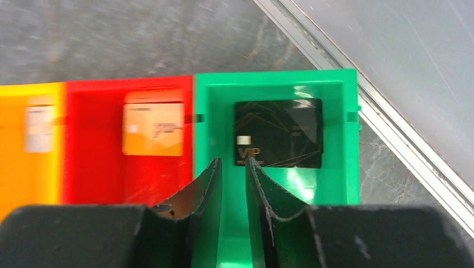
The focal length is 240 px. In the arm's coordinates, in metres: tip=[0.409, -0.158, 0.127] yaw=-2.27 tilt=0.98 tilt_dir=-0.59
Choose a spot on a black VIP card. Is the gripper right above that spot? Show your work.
Black VIP card: pixel (279, 125)
Where the gripper would land: (252, 159)
Error right in the picture ≈ 0.029 m
Error up in the picture ≈ 0.034 m
Picture right, in the arm's axes = (cos(yaw), sin(yaw)) = (cos(-2.27), sin(-2.27)) = (-0.644, -0.765)
Picture up, in the arm's axes = (-sin(yaw), cos(yaw)) = (0.765, -0.644)
Move = error right × picture right + error up × picture up = 0.029 × (-0.644, -0.765) + 0.034 × (0.765, -0.644) = (0.007, -0.044) m
Target = tip + move = (0.409, -0.158) + (0.007, -0.044) = (0.416, -0.202) m
Distance to move = √(0.007² + (-0.044)²) = 0.045 m
Lined up (within 0.02 m)? 0.045 ≥ 0.02, so no
